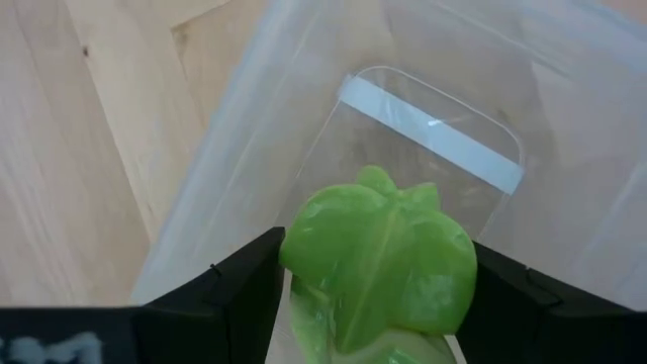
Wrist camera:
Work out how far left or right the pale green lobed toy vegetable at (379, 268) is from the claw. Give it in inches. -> Maybe 0.1 in to the right.
